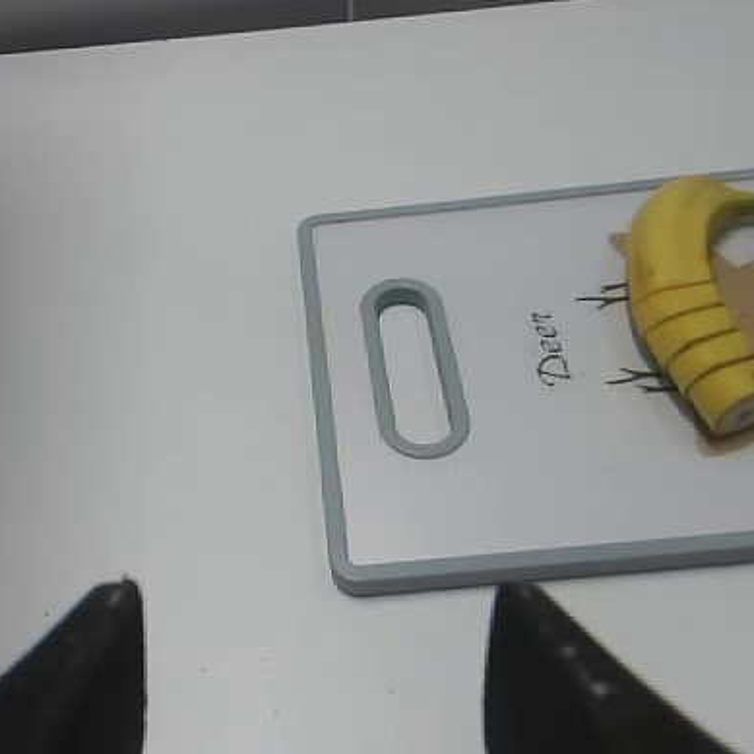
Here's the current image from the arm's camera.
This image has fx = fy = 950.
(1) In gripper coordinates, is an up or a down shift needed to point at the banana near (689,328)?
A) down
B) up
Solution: A) down
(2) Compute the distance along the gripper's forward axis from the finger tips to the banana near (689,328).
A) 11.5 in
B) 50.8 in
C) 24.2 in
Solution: A) 11.5 in
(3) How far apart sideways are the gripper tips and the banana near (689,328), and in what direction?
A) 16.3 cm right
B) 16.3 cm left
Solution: A) 16.3 cm right
